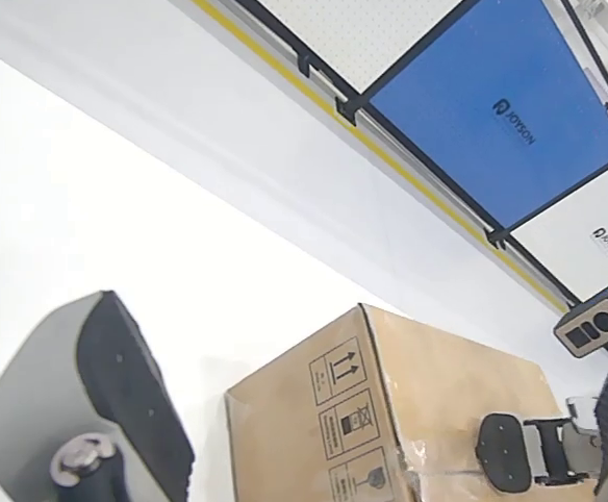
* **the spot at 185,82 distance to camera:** 182 cm
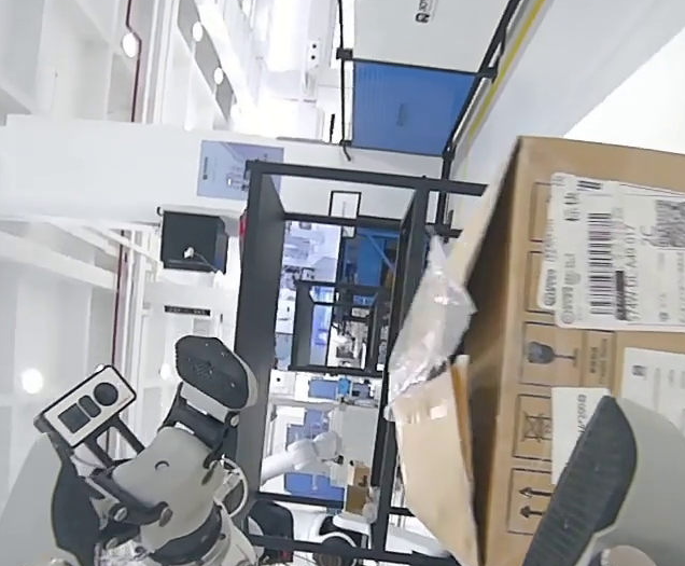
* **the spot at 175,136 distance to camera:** 403 cm
